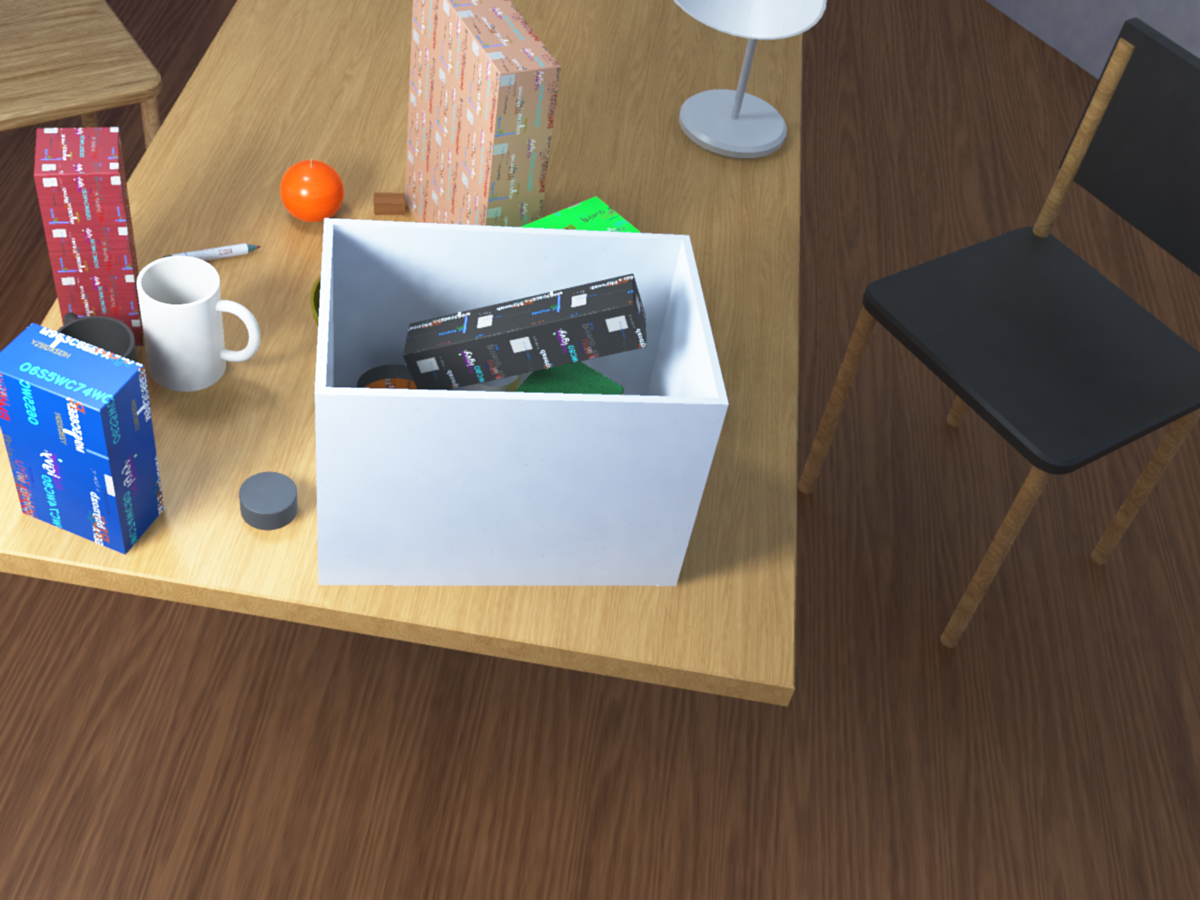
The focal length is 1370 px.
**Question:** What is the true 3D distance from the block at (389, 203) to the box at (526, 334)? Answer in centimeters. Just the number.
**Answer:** 45

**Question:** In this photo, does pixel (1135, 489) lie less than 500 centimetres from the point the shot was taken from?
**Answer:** yes

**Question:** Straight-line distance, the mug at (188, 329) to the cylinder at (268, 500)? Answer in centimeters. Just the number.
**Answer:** 18

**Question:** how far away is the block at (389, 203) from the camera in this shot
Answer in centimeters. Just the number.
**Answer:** 146

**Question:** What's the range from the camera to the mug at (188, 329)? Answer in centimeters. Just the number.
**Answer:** 120

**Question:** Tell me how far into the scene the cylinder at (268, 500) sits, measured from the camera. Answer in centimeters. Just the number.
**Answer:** 115

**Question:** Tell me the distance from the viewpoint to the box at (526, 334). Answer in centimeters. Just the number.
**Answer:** 108

